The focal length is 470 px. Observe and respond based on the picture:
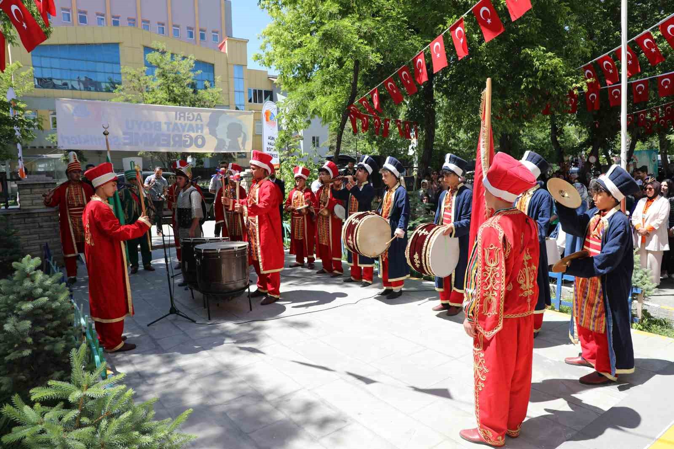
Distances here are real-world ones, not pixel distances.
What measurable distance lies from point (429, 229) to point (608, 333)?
238 centimetres

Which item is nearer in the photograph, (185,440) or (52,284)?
(185,440)

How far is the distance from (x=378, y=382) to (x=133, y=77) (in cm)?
3026

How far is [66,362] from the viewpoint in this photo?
3.16 metres

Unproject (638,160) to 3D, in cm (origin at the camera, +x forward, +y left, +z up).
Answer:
(2811, -1815, 387)

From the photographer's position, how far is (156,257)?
11258 millimetres

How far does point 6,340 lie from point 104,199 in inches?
111

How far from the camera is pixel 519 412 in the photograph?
342 cm

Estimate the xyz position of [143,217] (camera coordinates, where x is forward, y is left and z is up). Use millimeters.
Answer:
(5520, 2294, 82)

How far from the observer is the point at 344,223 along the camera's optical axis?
7.28 m

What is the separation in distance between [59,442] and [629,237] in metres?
4.32

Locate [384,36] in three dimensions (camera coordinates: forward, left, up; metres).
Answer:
(11.59, -1.19, 4.66)

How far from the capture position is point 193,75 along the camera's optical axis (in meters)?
28.6

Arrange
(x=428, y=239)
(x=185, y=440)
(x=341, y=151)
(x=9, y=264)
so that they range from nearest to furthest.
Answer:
1. (x=185, y=440)
2. (x=428, y=239)
3. (x=9, y=264)
4. (x=341, y=151)

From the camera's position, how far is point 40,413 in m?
2.20

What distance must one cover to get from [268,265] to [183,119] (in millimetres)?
2576

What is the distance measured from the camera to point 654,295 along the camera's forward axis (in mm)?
7836

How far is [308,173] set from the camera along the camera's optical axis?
9.47 m

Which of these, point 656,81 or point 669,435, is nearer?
point 669,435

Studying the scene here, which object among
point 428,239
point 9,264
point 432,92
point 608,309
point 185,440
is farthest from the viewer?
point 432,92

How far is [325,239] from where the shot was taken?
912 centimetres

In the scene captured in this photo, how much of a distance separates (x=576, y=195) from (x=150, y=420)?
3853 mm
